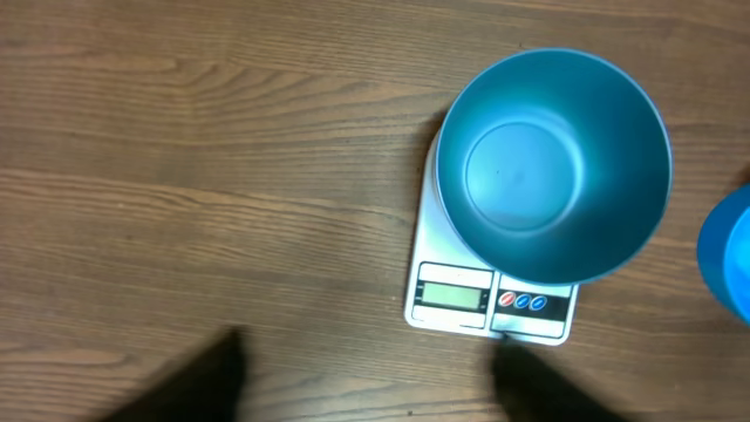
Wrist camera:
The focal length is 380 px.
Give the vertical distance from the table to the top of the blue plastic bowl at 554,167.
approx. 10 cm
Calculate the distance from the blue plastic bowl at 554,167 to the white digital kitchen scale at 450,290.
approx. 14 cm
